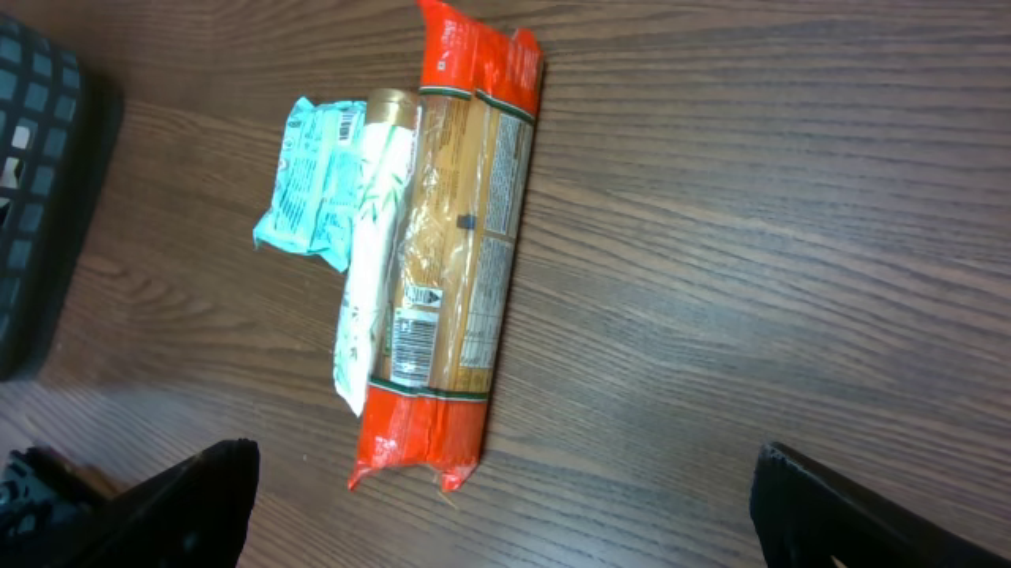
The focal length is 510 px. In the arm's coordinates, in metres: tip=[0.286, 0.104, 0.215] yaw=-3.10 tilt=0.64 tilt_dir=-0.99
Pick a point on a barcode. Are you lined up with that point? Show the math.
Barcode: at (416, 322)
Going straight down, the gripper lands at: (636, 379)
Gap right in the image ≈ -0.120 m
Gap up in the image ≈ 0.033 m
Image right, in the arm's axes = (cos(yaw), sin(yaw)) = (cos(-3.10), sin(-3.10)) = (-0.999, -0.042)
Image up, in the arm's axes = (-sin(yaw), cos(yaw)) = (0.042, -0.999)
Move = gap right × image right + gap up × image up = -0.120 × (-0.999, -0.042) + 0.033 × (0.042, -0.999) = (0.121, -0.028) m
New position = tip + move = (0.286, 0.104) + (0.121, -0.028) = (0.407, 0.076) m
Distance to move = √(0.121² + (-0.028)²) = 0.124 m
Lined up (within 0.02 m)? 0.124 ≥ 0.02, so no
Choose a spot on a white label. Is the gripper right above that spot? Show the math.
White label: at (496, 250)
Going straight down, the gripper lands at: (636, 379)
Gap right in the image ≈ -0.082 m
Gap up in the image ≈ 0.079 m
Image right, in the arm's axes = (cos(yaw), sin(yaw)) = (cos(-3.10), sin(-3.10)) = (-0.999, -0.042)
Image up, in the arm's axes = (-sin(yaw), cos(yaw)) = (0.042, -0.999)
Move = gap right × image right + gap up × image up = -0.082 × (-0.999, -0.042) + 0.079 × (0.042, -0.999) = (0.085, -0.075) m
New position = tip + move = (0.286, 0.104) + (0.085, -0.075) = (0.371, 0.029) m
Distance to move = √(0.085² + (-0.075)²) = 0.113 m
Lined up (within 0.02 m)? 0.113 ≥ 0.02, so no
